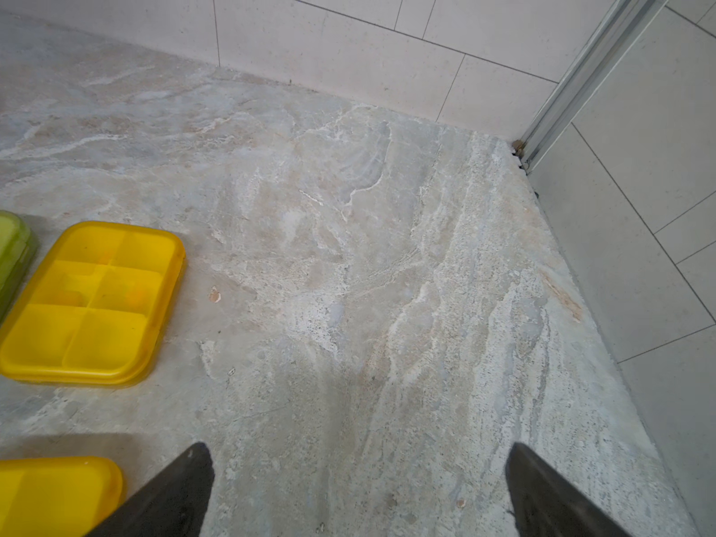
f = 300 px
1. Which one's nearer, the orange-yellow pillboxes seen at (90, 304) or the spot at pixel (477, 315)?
Going with the orange-yellow pillboxes seen at (90, 304).
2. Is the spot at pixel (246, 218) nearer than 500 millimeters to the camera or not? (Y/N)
Y
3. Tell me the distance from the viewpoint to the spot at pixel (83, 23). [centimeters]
Depth: 35.4 centimeters.
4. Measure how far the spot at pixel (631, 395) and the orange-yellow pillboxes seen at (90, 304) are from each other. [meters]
Roughly 0.454 meters.
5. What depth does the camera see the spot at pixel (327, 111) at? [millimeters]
Maybe 403 millimeters.
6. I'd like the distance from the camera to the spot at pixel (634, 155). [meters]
Its depth is about 0.339 meters.
